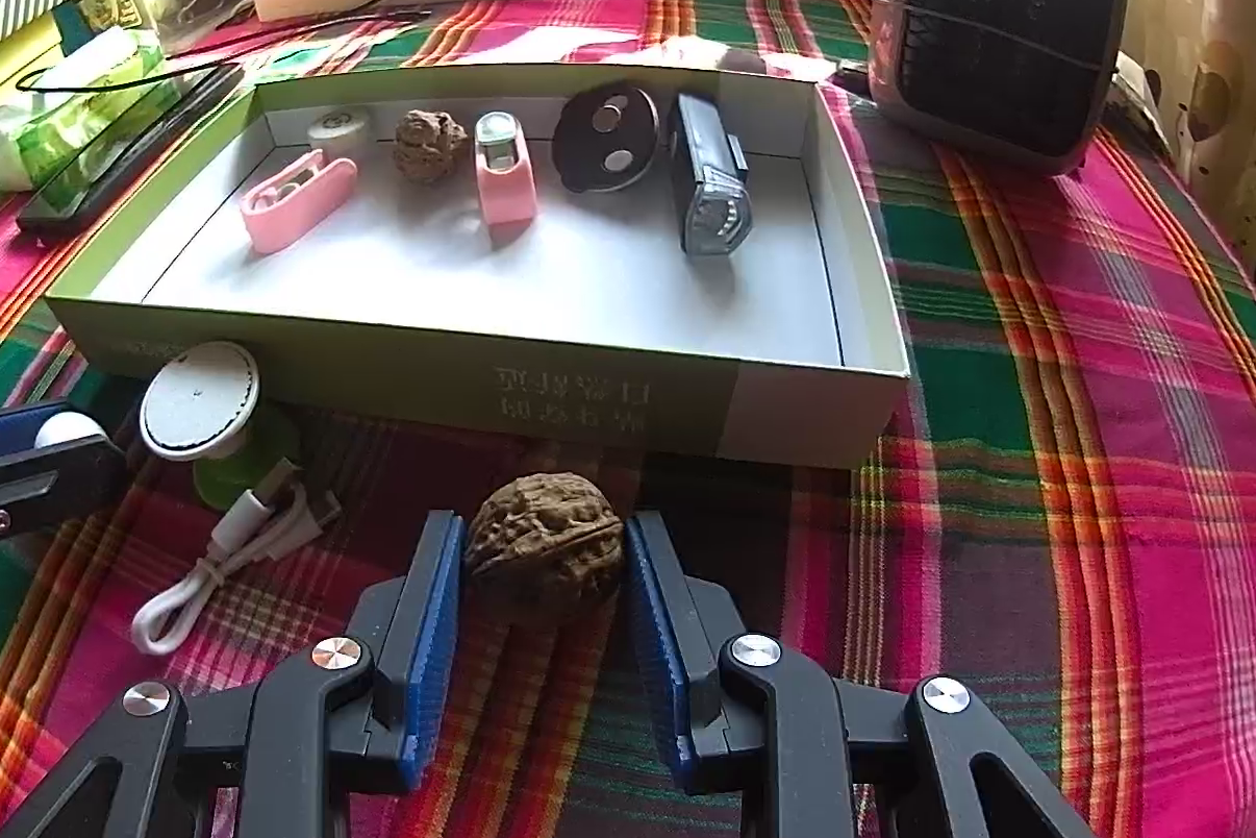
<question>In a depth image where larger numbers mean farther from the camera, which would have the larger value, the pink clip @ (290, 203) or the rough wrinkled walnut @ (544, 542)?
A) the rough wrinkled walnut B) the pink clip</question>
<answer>B)</answer>
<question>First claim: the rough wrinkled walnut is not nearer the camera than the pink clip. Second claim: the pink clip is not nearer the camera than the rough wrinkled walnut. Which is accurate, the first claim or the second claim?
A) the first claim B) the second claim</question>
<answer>B)</answer>
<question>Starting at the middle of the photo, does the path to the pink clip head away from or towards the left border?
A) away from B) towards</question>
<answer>B)</answer>
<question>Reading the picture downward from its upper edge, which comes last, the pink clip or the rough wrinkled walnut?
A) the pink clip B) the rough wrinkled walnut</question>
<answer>B)</answer>
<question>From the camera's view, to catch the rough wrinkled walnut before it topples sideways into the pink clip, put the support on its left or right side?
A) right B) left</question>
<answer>B)</answer>
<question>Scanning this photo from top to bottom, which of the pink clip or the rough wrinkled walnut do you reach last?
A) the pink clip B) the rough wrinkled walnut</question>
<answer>B)</answer>
